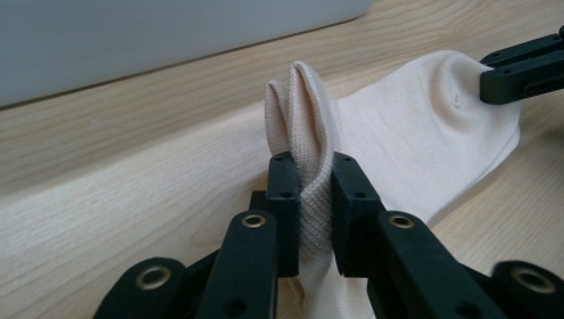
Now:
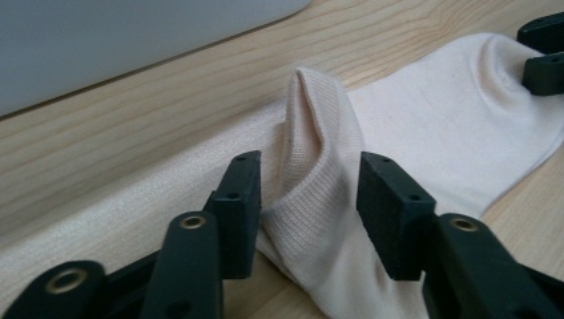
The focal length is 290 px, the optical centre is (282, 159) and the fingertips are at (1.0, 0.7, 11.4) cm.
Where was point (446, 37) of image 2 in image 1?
[457, 43]
